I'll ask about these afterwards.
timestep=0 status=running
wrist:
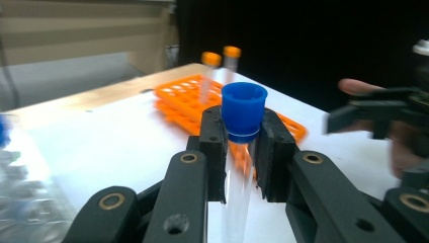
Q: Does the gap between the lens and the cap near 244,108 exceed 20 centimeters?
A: no
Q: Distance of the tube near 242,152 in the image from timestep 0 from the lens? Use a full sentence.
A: From the lens, the tube near 242,152 in the image from timestep 0 is about 9.6 centimeters away.
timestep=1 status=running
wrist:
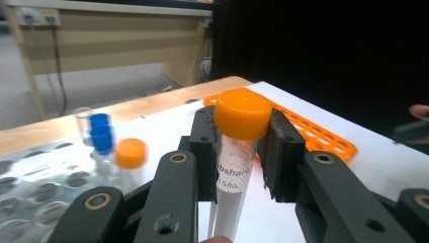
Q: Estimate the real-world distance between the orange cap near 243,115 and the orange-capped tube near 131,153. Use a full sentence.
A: The orange cap near 243,115 and the orange-capped tube near 131,153 sit about 8.9 centimeters from each other.
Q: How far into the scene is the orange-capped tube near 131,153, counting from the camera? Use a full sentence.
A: The depth of the orange-capped tube near 131,153 is 13.9 centimeters.
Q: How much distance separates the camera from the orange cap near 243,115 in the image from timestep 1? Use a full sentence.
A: The z-distance from the camera to the orange cap near 243,115 in the image from timestep 1 is 8.1 centimeters.
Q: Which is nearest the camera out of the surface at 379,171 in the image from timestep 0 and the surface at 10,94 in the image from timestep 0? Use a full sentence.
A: Looking at the surface at 379,171 in the image from timestep 0 and the surface at 10,94 in the image from timestep 0, what sits nearer the lens is the surface at 379,171 in the image from timestep 0.
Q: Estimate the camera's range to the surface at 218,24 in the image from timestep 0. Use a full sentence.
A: The estimated depth of the surface at 218,24 in the image from timestep 0 from the camera is 134.8 centimeters.
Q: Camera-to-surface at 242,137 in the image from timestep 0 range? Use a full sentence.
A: The camera's distance to the surface at 242,137 in the image from timestep 0 comes out to 9.3 centimeters.
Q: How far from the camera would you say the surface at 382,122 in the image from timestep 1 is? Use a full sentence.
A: The camera's distance to the surface at 382,122 in the image from timestep 1 comes out to 96.3 centimeters.
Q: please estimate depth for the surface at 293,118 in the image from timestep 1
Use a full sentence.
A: Measured from the camera, the surface at 293,118 in the image from timestep 1 is 40.0 centimeters away.
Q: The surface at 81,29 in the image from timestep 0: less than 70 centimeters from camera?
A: no
